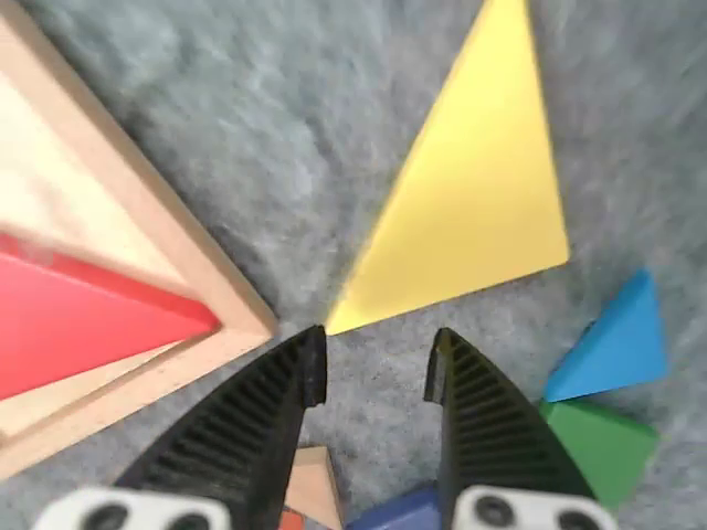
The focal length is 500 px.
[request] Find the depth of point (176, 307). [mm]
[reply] Approximately 139 millimeters.
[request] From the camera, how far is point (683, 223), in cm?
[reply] I'd estimate 13.2 centimeters.
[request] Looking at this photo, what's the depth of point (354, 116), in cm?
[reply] 12.1 centimeters from the camera.
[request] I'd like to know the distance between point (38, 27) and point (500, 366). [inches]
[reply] Somewhere around 5.9 inches.
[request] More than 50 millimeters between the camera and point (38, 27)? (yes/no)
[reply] Yes
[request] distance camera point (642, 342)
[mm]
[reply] The depth is 141 millimeters.
